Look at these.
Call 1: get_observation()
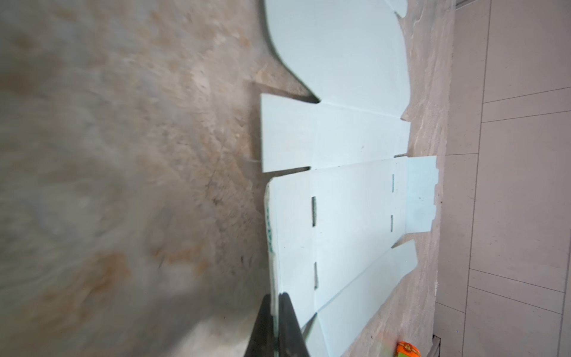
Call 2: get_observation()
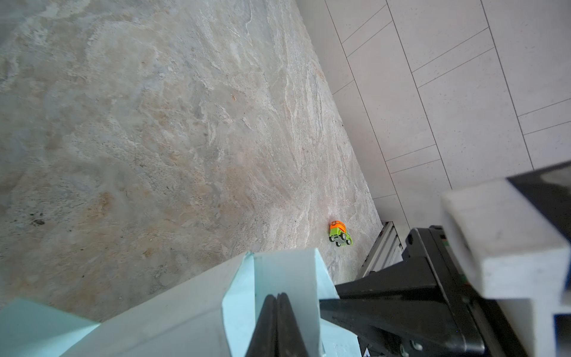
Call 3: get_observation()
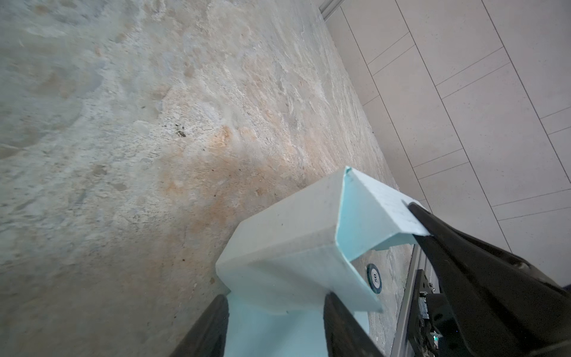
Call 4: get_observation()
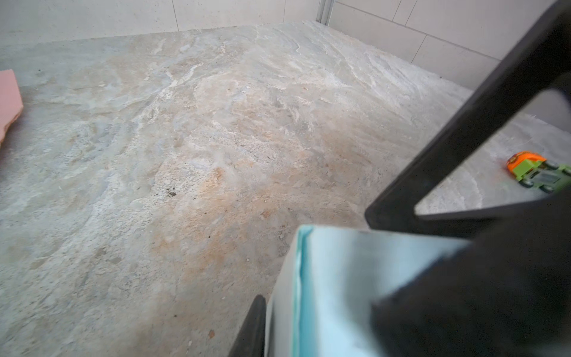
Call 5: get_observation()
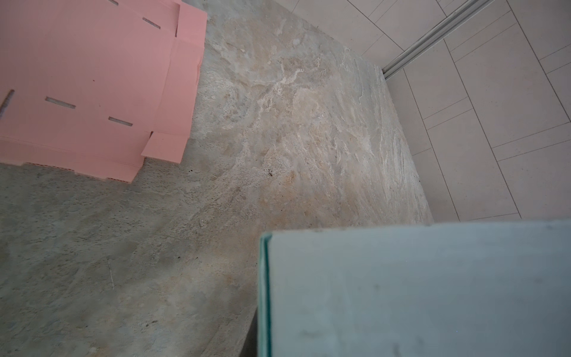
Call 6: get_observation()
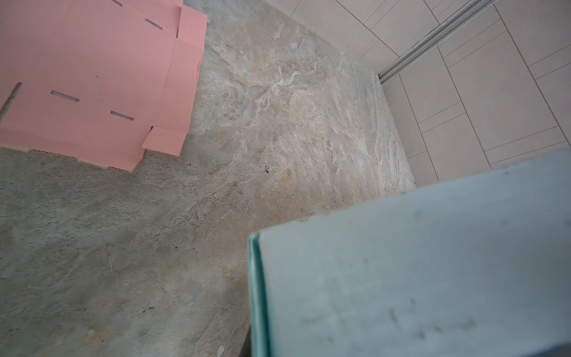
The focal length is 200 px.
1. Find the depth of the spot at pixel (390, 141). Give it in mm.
636mm.
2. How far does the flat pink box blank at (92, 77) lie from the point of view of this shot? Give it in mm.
210mm.
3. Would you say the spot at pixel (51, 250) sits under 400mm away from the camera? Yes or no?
Yes.
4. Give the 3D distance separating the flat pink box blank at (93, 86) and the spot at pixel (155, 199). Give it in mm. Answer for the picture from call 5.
123mm.
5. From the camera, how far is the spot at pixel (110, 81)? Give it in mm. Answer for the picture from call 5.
212mm.
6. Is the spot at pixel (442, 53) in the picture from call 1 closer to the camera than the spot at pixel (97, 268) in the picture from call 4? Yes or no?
No.
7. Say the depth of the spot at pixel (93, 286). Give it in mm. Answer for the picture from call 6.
168mm.
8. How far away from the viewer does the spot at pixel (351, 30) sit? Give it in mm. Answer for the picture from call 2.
536mm.
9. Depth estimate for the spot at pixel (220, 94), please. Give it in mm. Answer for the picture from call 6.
303mm.
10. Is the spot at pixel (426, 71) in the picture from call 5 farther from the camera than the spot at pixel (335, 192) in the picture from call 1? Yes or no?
Yes.
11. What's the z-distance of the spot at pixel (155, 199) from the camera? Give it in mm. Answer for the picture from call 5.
208mm.
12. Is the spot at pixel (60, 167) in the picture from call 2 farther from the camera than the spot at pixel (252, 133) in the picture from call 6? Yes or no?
No.
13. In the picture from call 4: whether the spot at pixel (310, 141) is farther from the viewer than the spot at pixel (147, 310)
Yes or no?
Yes.
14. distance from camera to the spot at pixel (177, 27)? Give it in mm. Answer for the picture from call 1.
78mm.
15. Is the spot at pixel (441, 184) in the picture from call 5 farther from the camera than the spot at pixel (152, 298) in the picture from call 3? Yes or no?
Yes.
